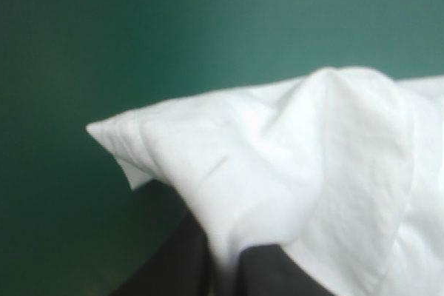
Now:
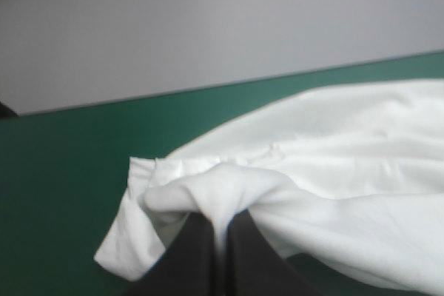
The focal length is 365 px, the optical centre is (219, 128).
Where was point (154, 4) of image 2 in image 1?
out of view
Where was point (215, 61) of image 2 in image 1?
out of view
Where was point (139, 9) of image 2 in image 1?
out of view
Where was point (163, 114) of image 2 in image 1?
out of view
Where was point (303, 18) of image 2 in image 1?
out of view
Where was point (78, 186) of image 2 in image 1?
out of view
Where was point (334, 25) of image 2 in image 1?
out of view
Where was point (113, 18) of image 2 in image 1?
out of view
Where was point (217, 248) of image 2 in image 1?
on the gripper
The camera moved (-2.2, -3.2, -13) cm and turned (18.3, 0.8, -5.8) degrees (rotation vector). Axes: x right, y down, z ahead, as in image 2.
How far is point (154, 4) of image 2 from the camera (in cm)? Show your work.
Match in image 1: out of view, so can't triangulate
Depth by eye ≈ 120.9 cm
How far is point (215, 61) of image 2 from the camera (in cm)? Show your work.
Match in image 1: out of view, so can't triangulate
Depth by eye ≈ 105.2 cm
